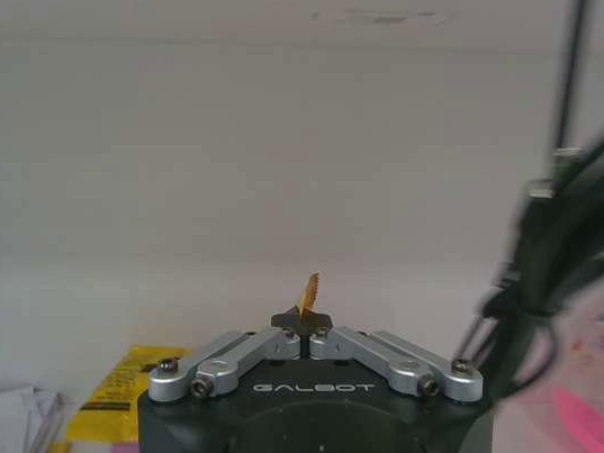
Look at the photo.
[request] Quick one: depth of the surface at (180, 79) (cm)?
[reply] About 40.7 centimeters.
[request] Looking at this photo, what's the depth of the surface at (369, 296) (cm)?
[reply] About 45.2 centimeters.
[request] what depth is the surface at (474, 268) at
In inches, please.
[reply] About 17.9 inches.
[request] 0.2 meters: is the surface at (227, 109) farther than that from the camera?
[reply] Yes.
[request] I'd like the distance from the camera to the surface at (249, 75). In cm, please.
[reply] About 41.3 centimeters.
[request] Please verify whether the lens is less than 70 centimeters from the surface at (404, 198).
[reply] Yes.
